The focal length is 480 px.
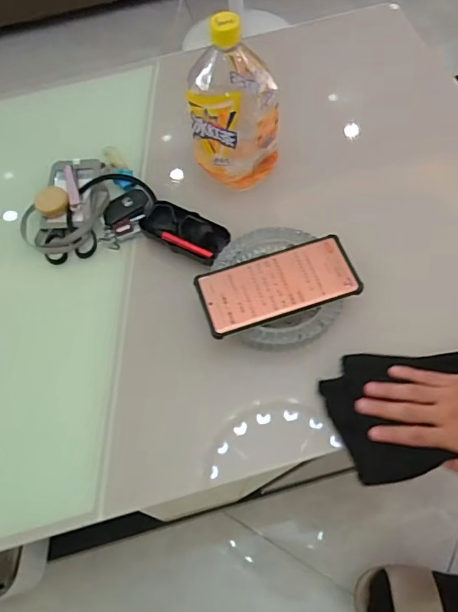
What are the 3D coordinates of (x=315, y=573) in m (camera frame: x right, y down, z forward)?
(0.148, 0.460, 0.835)

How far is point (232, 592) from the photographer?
0.821 meters

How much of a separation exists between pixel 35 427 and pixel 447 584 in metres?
0.664

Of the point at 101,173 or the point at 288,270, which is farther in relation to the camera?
the point at 101,173

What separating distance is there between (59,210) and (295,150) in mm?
933

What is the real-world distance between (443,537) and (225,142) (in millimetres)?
753

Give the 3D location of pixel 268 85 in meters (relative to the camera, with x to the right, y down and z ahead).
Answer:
(0.042, -0.236, 0.519)

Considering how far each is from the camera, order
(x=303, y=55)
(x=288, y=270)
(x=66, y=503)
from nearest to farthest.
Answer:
(x=288, y=270), (x=66, y=503), (x=303, y=55)

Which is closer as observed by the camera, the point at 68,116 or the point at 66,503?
the point at 66,503

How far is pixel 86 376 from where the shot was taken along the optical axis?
2.301 feet

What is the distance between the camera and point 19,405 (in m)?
0.671

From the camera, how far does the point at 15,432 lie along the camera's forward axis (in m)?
0.652

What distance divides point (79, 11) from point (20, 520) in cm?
162.9

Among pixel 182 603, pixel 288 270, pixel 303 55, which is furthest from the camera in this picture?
pixel 303 55

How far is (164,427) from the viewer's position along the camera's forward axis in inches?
20.79

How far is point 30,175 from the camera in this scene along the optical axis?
0.906m

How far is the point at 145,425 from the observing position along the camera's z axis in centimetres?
52.3

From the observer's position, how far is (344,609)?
80.8 centimetres

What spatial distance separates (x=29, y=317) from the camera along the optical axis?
2.339ft

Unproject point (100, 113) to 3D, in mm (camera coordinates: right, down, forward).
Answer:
(-224, -334, 845)

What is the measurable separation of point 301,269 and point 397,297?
99.1cm

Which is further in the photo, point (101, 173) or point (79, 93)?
point (79, 93)

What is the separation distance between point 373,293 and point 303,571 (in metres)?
0.852
